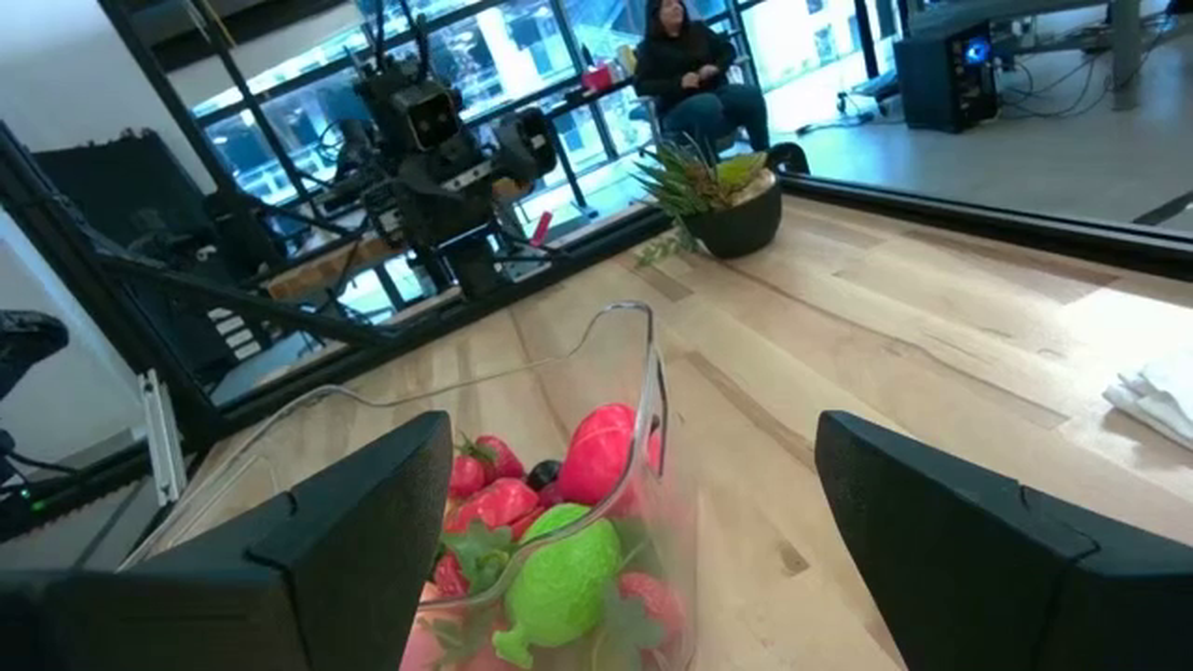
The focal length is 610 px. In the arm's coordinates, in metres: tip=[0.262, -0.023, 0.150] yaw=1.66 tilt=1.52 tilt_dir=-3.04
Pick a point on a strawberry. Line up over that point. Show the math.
Strawberry: at (466, 483)
Where the gripper would land: below the image
Offset right in the image ~ -0.132 m
Offset up in the image ~ 0.188 m
Image right, in the arm's axes = (cos(yaw), sin(yaw)) = (cos(1.66), sin(1.66)) = (-0.089, 0.996)
Image up, in the arm's axes = (-sin(yaw), cos(yaw)) = (-0.996, -0.089)
Move = offset right * image right + offset up * image up = -0.132 * (-0.089, 0.996) + 0.188 * (-0.996, -0.089) = (-0.175, -0.148) m
New position = tip + move = (0.262, -0.023) + (-0.175, -0.148) = (0.087, -0.171) m
Distance to move = sqrt((-0.175)**2 + (-0.148)**2) = 0.229 m
Already lined up (within 0.02 m)? 0.229 >= 0.02, so no
